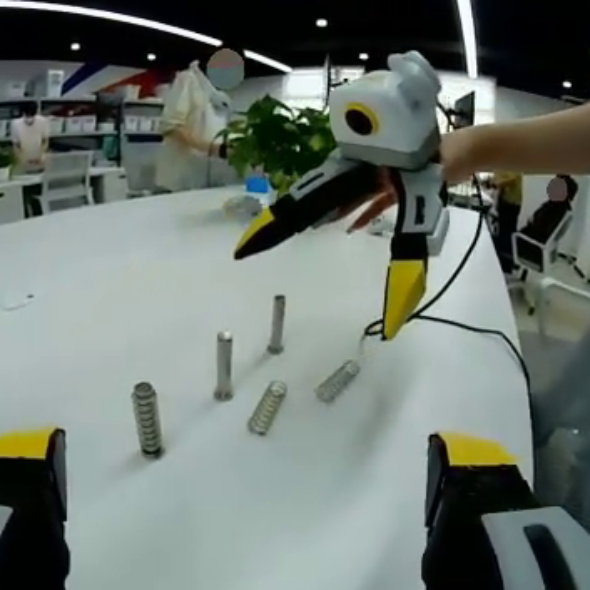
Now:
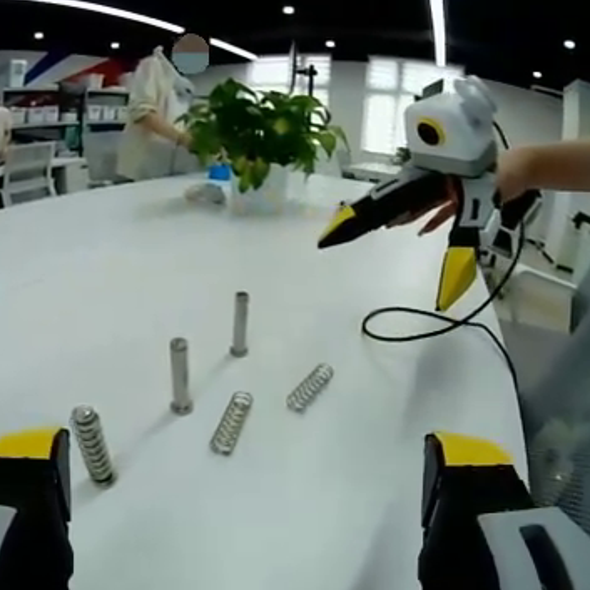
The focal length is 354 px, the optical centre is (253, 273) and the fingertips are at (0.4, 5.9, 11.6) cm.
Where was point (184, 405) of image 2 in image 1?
[225, 392]
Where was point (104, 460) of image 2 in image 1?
[155, 434]
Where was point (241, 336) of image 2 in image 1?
[278, 335]
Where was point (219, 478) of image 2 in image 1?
[252, 460]
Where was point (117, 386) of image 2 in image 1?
[162, 375]
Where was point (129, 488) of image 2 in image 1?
[174, 461]
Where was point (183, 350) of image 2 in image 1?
[228, 341]
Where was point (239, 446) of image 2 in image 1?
[272, 431]
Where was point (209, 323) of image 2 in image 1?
[244, 325]
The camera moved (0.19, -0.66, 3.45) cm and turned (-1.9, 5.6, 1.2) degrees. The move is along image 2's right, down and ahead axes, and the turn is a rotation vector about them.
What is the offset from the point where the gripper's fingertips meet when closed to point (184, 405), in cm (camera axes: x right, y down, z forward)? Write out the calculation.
Match in image 1: (225, 392)
Lens distortion: too large to triangulate
Depth by eye ≈ 23.4 cm
Right of the camera ≈ -4.8 cm
Down from the camera ≈ 9.3 cm
From the fingertips = (right, down, depth) − fingertips = (-4.8, 9.3, 23.4) − (0.4, 5.9, 11.6) = (-5.2, 3.4, 11.8) cm
Between the fingers? no
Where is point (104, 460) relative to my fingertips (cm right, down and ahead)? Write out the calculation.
Match in image 1: (155, 434)
Lens distortion: too large to triangulate
Depth by eye ≈ 16.3 cm
Right of the camera ≈ -8.2 cm
Down from the camera ≈ 10.3 cm
From the fingertips = (right, down, depth) − fingertips = (-8.2, 10.3, 16.3) − (0.4, 5.9, 11.6) = (-8.6, 4.4, 4.7) cm
Between the fingers? no
